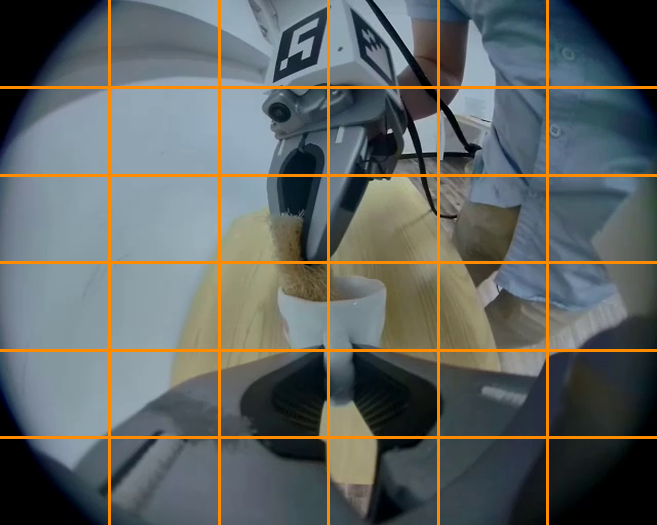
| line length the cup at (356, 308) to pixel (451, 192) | 1.794 metres |
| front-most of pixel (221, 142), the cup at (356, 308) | The cup at (356, 308) |
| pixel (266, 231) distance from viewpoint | 0.402 metres |
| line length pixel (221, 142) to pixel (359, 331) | 0.795 metres |
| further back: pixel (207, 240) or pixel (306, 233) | Pixel (207, 240) |
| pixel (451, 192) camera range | 1.236 metres |
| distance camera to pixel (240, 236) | 0.428 metres |
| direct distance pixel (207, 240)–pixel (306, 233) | 0.481 metres |
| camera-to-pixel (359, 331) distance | 0.116 metres |
